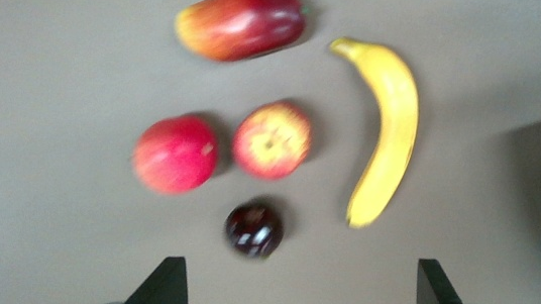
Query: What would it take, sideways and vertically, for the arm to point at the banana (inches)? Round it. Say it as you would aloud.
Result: Right three inches; up four inches
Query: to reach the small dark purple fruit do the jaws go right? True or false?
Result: False
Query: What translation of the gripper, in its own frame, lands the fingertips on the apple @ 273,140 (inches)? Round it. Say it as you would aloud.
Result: Left two inches; up one inch; forward eight inches
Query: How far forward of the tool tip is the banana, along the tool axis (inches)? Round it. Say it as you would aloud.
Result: Eight inches
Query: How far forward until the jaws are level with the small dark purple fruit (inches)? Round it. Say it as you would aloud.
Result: Nine inches
